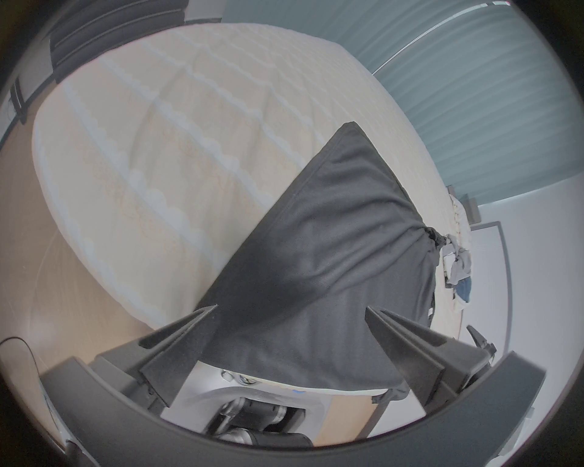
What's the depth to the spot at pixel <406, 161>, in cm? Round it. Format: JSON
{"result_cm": 43}
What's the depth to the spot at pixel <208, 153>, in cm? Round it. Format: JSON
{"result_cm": 14}
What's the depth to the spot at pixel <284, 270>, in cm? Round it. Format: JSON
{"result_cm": 15}
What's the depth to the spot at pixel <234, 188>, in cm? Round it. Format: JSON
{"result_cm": 14}
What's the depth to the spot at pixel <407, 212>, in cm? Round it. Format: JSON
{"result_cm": 32}
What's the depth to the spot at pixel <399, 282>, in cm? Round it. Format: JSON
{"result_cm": 26}
